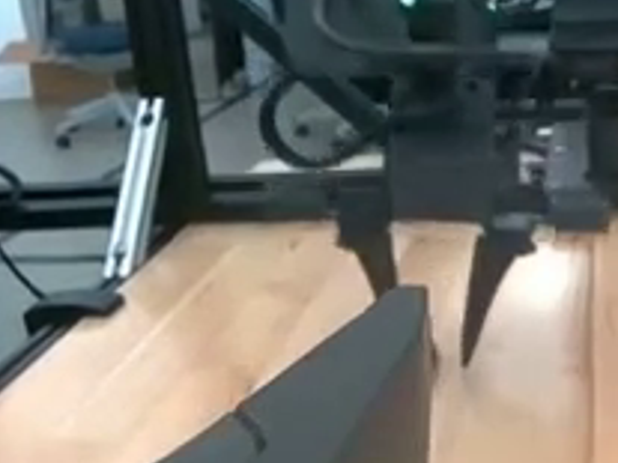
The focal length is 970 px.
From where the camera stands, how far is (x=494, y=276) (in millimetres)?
511

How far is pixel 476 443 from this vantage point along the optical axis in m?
0.461

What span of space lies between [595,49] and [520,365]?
268 mm

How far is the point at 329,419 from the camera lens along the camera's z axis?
7.5cm

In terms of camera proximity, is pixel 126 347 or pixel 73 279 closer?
pixel 126 347

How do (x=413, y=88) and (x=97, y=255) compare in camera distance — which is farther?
(x=97, y=255)

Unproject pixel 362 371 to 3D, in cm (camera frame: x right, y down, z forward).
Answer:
(0.5, 1.2, 8.4)

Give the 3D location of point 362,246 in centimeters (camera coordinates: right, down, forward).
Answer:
(3.0, 0.7, 51.3)

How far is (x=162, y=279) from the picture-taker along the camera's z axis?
72.6 cm

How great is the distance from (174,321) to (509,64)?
29.7cm

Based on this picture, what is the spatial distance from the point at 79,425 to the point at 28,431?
0.026 metres

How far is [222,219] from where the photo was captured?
838 mm

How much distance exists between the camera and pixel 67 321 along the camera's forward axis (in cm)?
68.3

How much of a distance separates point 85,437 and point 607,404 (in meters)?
0.265

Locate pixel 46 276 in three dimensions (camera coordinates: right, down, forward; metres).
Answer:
(-0.193, 0.032, 0.789)

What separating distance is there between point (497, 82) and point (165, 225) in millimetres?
431

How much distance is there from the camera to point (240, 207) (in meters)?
0.831

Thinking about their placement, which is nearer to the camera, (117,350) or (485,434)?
(485,434)

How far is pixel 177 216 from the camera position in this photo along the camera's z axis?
0.836 m

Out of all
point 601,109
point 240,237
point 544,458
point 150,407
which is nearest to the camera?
point 544,458

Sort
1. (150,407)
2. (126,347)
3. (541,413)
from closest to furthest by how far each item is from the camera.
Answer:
(541,413)
(150,407)
(126,347)

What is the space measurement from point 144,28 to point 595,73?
13.94 inches

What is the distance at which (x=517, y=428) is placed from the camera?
465 mm
